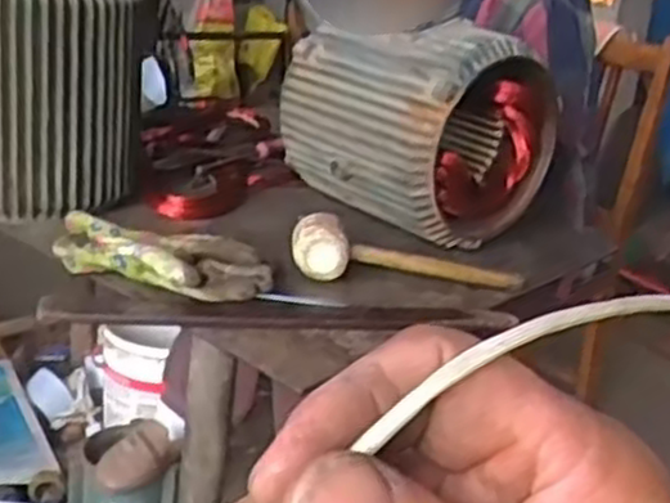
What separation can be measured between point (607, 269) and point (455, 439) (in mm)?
1748

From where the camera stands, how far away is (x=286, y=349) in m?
0.848

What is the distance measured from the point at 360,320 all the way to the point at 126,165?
0.397 m

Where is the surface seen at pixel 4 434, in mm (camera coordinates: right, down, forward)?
(-592, 327, 1707)

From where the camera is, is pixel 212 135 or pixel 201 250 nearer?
pixel 201 250

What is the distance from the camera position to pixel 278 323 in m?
0.911

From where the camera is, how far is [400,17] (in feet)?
5.345

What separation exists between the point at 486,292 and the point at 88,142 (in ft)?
1.594

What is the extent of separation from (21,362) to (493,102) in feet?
4.063

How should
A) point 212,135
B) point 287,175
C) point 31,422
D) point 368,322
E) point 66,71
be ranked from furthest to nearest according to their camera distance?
point 31,422 → point 212,135 → point 287,175 → point 66,71 → point 368,322

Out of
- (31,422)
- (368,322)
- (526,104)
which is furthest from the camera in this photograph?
(31,422)

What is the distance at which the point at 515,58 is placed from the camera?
1.104m

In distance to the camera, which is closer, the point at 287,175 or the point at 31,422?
the point at 287,175

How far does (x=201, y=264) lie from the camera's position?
95.5 centimetres

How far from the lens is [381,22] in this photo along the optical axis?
165.9 cm

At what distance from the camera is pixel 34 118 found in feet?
3.425

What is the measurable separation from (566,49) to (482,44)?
43.4 cm

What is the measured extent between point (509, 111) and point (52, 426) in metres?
1.089

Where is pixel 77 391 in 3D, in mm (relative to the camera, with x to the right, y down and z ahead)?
(-504, 275, 1862)

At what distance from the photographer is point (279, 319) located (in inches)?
36.05

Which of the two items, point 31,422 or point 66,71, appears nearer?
point 66,71

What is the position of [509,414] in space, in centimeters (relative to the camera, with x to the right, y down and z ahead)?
(3.2, 3.0, 17.3)

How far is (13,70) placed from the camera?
3.339 feet
